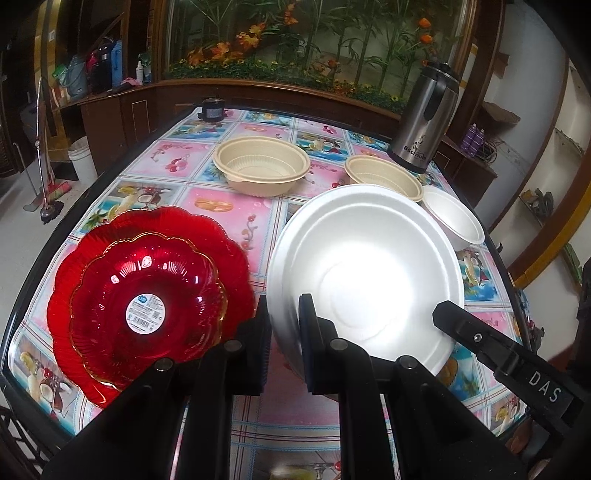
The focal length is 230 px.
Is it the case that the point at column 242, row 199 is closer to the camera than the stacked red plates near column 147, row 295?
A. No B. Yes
A
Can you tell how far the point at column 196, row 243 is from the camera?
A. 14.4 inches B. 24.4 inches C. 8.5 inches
C
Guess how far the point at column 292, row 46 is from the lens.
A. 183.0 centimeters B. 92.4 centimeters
B
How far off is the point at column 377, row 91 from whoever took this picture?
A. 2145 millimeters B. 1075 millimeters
B
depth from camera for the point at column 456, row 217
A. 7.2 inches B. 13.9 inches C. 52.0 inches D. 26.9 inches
B
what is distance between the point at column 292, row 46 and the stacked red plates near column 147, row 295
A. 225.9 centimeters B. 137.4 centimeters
B
